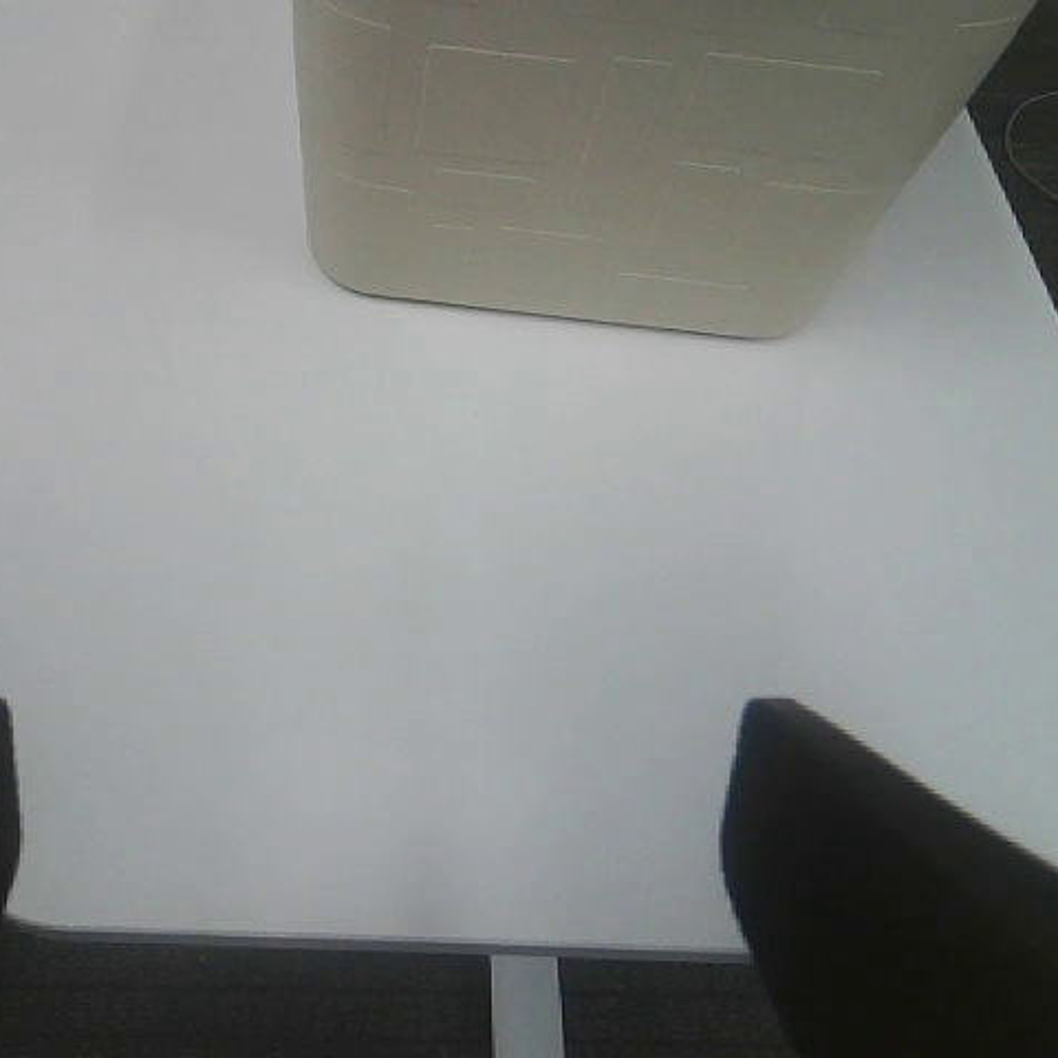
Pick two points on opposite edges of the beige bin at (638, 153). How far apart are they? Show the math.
Real size ≈ 21.6 cm
Edge pixels: (303, 169), (918, 169)
Size in the image = 918 − 303 = 615 px
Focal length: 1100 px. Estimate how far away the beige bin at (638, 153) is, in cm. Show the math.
Distance = focal length × real size / size in the image = 1100 × 21.6 / 615 = 38.6 cm
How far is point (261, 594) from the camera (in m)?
0.39
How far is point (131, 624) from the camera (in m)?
0.38
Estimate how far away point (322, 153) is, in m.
0.41
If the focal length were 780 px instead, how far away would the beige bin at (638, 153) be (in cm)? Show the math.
Distance = focal length × real size / size in the image = 780 × 21.6 / 615 = 27.4 cm
